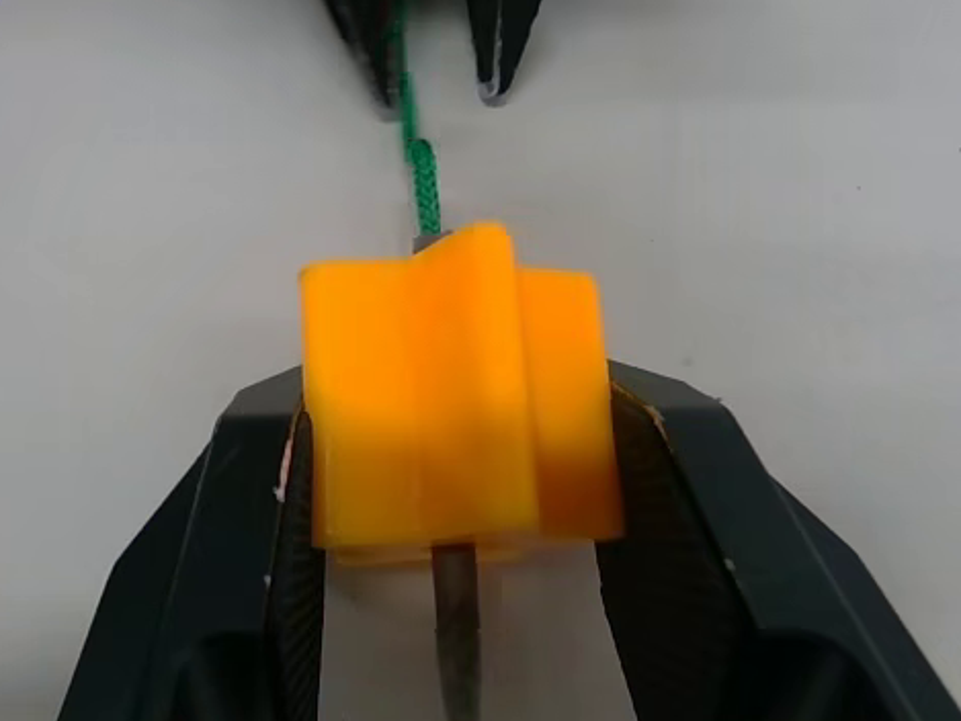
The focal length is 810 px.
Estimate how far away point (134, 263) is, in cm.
11.0
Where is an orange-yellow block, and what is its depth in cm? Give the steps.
Position in the image: (453, 363)
Edge pixels: (447, 236), (469, 539)
Size in pixels = sqrt((469 - 447)^2 + (539 - 236)^2) = 304 px
True size ≈ 3.0 cm
Distance from the camera = focal length * true size / size in pixels = 810 * 3.0 / 304 = 8.0 cm
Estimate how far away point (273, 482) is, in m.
0.068
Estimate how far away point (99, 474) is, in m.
0.100
